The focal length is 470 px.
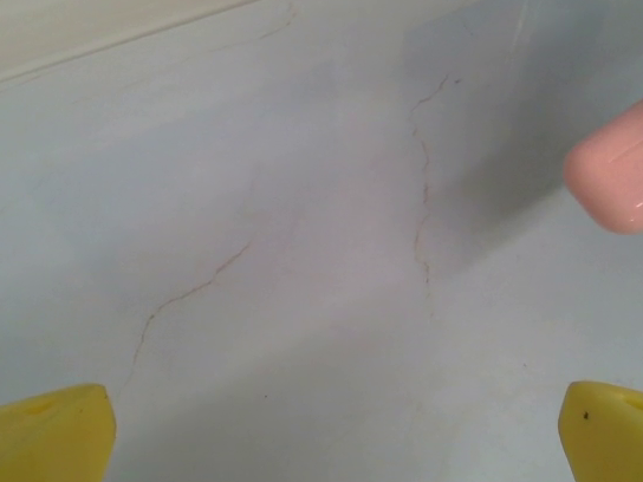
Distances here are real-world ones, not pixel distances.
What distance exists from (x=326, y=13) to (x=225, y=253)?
0.299 m

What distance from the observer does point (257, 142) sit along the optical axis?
1.130ft

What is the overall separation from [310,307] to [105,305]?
0.116 m

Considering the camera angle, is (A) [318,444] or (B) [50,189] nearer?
(A) [318,444]

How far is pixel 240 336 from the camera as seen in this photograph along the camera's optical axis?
9.88 inches

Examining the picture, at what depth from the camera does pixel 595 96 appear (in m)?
0.367

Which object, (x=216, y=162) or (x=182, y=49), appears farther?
(x=182, y=49)

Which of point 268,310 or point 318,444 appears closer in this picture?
point 318,444

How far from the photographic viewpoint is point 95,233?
29.7cm

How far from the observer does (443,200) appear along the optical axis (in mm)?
304

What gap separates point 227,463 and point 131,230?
0.158 m

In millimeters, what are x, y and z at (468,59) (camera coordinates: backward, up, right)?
(-404, 160, 130)

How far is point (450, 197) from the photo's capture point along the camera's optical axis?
30.5 centimetres

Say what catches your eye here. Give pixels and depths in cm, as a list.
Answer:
- case (631, 182): 17.9 cm

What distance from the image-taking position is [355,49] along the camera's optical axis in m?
0.418

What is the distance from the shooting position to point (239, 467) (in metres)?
0.212

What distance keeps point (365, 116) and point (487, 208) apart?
12.1 centimetres

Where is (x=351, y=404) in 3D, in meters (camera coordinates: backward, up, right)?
(-0.227, -0.079, 0.015)
